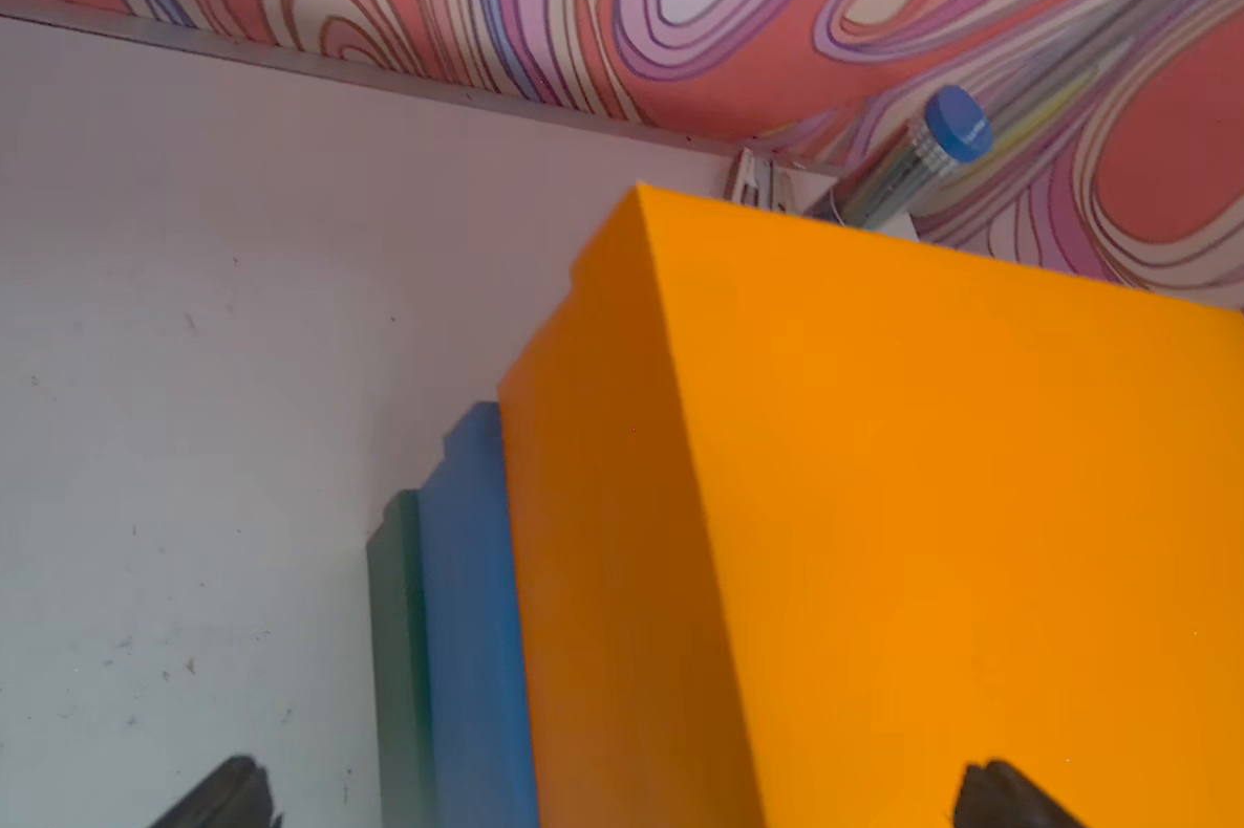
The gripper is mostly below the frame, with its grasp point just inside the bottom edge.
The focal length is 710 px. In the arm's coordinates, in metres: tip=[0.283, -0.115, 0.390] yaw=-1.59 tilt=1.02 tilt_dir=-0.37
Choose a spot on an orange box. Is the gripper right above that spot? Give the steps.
Orange box: at (927, 509)
Spot straight below the gripper: (282, 781)
Error right in the picture ≈ 0.103 m
Error up in the picture ≈ 0.058 m
Picture right, in the arm's axes = (cos(yaw), sin(yaw)) = (cos(-1.59), sin(-1.59)) = (-0.019, -1.000)
Picture up, in the arm's axes = (-sin(yaw), cos(yaw)) = (1.000, -0.019)
Move = error right × picture right + error up × picture up = 0.103 × (-0.019, -1.000) + 0.058 × (1.000, -0.019) = (0.056, -0.104) m
New position = tip + move = (0.283, -0.115) + (0.056, -0.104) = (0.339, -0.219) m
Length of the move = √(0.056² + (-0.104)²) = 0.118 m
Lined up (within 0.02 m)? 0.118 ≥ 0.02, so no
